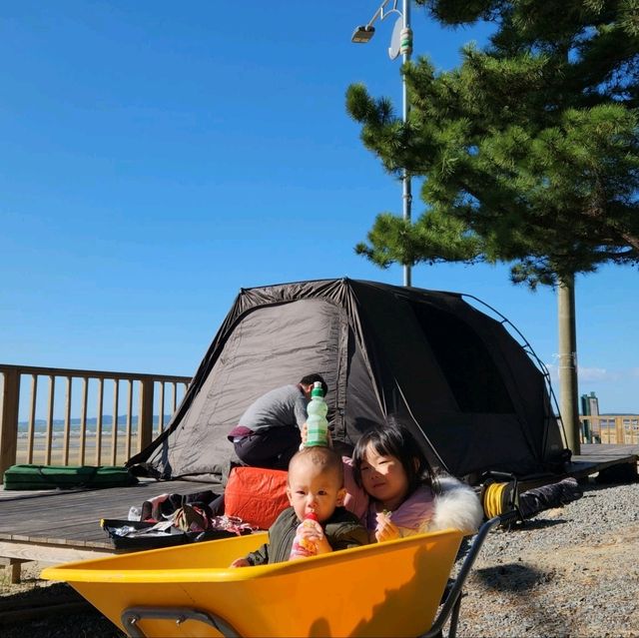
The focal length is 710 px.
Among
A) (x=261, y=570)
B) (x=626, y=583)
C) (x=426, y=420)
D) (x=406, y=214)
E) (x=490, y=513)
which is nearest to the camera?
(x=261, y=570)

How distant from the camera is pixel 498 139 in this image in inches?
221

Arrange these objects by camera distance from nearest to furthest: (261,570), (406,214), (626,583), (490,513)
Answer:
(261,570) < (626,583) < (490,513) < (406,214)

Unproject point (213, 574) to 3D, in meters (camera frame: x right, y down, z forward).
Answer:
(-0.24, 0.57, 1.58)

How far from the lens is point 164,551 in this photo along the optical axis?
219 centimetres

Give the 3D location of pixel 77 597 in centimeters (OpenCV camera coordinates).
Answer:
(-165, 190, 484)

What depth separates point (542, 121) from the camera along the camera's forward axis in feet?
19.5

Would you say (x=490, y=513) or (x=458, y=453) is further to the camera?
(x=458, y=453)

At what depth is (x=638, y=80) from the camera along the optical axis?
633 cm

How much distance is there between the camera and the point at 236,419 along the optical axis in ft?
20.7

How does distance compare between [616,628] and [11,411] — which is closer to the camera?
[616,628]

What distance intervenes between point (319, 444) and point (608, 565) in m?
2.48

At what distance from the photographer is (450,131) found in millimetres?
6172

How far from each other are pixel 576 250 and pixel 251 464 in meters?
3.74

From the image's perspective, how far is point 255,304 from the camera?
6.90m

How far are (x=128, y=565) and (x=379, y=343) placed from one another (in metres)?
4.15

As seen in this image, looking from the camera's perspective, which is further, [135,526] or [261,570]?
[135,526]

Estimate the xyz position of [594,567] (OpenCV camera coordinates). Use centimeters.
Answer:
(153, 138, 396)

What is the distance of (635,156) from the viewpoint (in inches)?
206

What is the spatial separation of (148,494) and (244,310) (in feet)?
7.21

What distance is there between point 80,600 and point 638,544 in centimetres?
364

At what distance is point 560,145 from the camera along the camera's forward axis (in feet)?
17.1

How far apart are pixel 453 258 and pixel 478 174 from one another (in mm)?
1907
